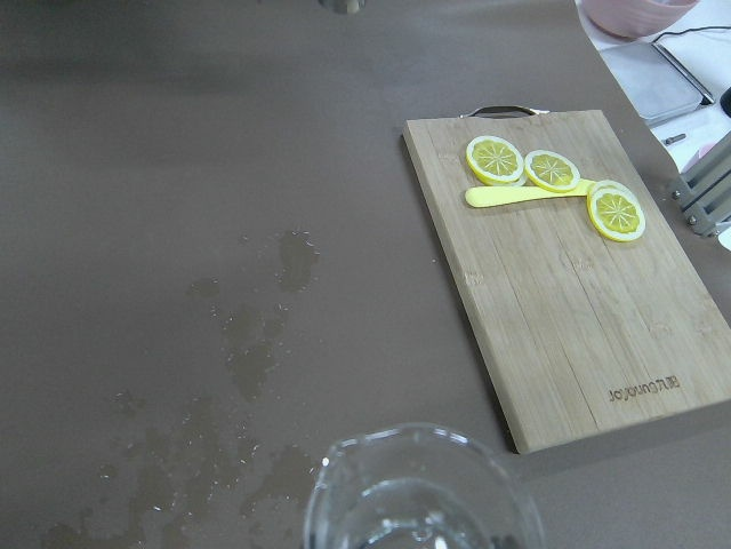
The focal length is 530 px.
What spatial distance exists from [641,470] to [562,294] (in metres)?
0.15

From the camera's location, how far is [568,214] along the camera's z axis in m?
0.51

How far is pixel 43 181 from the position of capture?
0.44m

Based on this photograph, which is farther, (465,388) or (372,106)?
(372,106)

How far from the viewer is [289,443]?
37.5 centimetres

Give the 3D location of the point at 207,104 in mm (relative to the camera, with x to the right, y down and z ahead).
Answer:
(-155, -164, 514)

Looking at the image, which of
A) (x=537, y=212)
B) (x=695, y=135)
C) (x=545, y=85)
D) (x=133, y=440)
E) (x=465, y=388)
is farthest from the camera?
(x=695, y=135)

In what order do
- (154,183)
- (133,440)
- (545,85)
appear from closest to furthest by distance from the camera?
(133,440)
(154,183)
(545,85)

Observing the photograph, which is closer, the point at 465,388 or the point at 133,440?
the point at 133,440

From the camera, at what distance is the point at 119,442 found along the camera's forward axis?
1.164 feet

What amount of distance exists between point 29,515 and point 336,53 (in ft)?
1.65

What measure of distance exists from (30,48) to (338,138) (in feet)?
1.01

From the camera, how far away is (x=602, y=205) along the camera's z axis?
1.666 feet

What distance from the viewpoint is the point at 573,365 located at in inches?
16.87

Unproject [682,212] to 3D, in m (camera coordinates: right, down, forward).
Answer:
(0.331, -0.064, 0.553)

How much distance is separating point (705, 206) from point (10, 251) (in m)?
0.63

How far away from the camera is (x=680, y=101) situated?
0.78 meters

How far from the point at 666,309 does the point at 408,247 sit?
0.24m

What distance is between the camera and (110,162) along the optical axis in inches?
18.14

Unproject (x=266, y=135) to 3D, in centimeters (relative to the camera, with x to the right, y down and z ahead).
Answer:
(-9.7, -13.2, 50.9)

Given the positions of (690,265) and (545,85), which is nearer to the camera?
(690,265)

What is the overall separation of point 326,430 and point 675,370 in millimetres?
298

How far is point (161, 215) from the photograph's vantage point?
445mm
